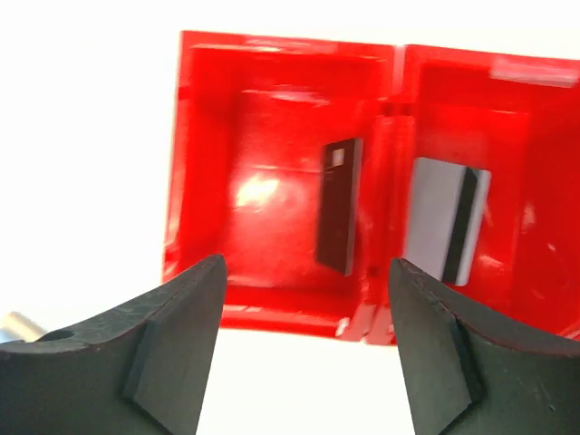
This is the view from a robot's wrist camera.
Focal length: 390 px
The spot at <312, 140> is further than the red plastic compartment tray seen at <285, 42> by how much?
It's 78 millimetres deeper.

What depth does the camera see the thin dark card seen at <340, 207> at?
256 millimetres or so.

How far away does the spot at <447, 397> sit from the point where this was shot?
Estimated at 84 millimetres.

